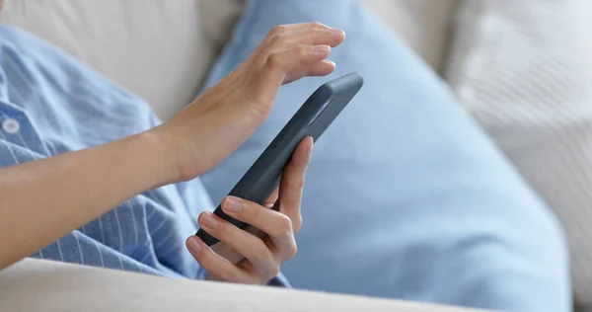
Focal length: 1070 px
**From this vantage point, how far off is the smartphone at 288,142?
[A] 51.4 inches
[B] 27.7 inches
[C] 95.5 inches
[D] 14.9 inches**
B

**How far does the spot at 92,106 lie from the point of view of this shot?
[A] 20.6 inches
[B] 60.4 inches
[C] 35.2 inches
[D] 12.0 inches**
C

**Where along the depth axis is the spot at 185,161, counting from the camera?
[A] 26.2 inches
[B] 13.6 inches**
A

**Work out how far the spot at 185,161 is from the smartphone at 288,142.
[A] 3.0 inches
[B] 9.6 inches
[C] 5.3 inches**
A

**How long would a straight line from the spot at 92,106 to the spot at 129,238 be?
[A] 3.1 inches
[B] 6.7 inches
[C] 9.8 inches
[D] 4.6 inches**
B

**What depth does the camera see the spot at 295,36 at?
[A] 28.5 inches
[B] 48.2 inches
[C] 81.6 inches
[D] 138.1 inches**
A

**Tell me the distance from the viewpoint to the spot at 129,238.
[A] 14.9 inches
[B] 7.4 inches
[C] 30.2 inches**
C

